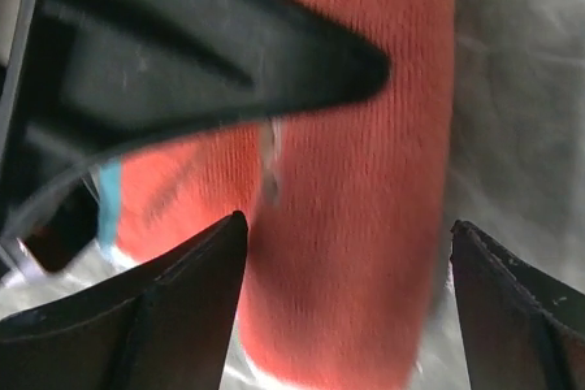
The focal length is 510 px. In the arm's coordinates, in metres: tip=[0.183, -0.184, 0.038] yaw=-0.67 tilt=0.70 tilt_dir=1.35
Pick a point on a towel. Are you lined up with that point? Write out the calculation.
Towel: pixel (337, 189)
Spot straight below the gripper: (348, 227)
Offset right in the picture ≈ 0.001 m
Offset up in the picture ≈ 0.015 m
Picture right, in the arm's axes = (cos(yaw), sin(yaw)) = (cos(-0.67), sin(-0.67)) = (0.784, -0.621)
Picture up, in the arm's axes = (-sin(yaw), cos(yaw)) = (0.621, 0.784)
Move = offset right * picture right + offset up * picture up = 0.001 * (0.784, -0.621) + 0.015 * (0.621, 0.784) = (0.010, 0.011) m
Target = tip + move = (0.183, -0.184) + (0.010, 0.011) = (0.193, -0.173) m
Length of the move = sqrt(0.010^2 + 0.011^2) = 0.015 m
Lined up (within 0.02 m)? 0.015 < 0.02, so yes
